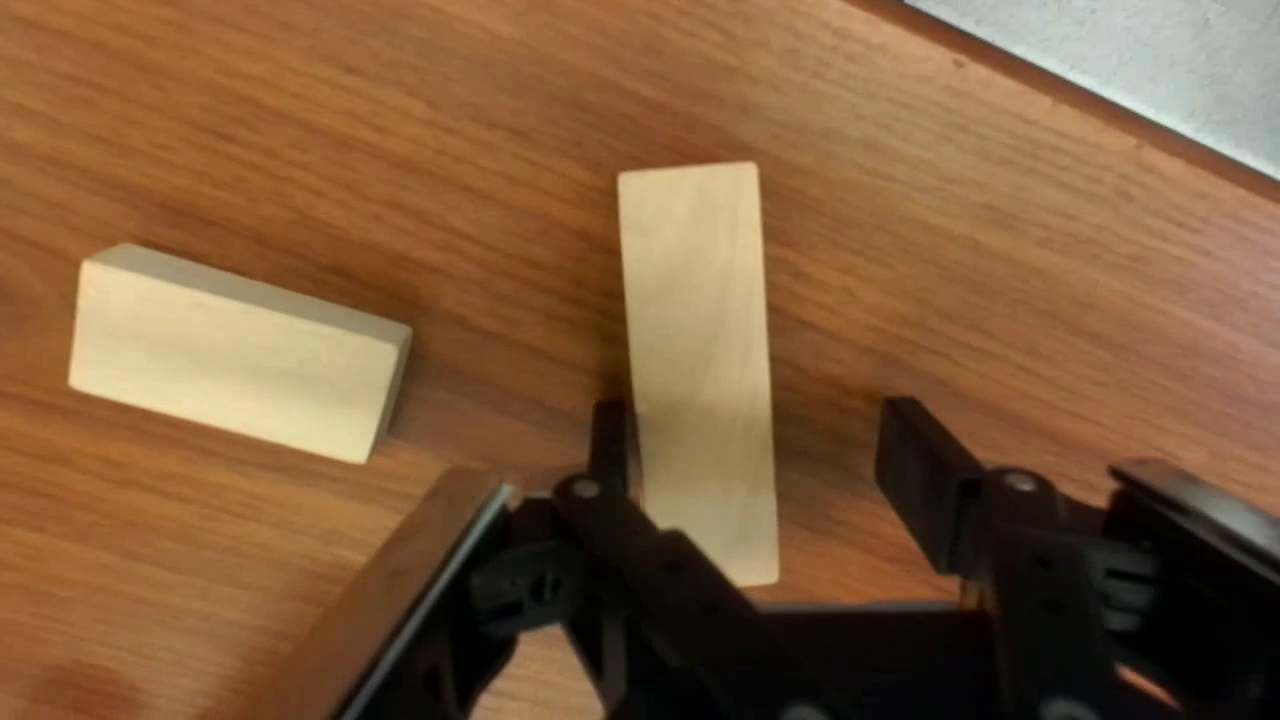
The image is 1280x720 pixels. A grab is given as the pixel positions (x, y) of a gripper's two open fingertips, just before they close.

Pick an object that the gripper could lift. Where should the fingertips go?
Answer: [[240, 451], [280, 234]]

